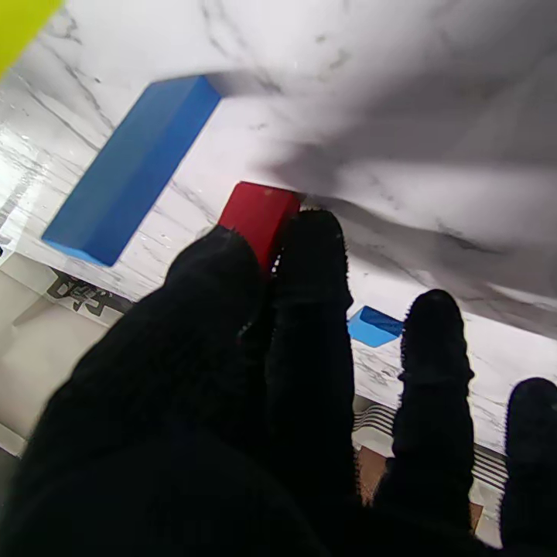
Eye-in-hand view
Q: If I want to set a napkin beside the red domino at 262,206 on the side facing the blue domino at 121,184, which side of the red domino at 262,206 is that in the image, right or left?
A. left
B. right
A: A
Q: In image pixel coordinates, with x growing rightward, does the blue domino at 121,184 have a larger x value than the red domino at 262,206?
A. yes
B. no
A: B
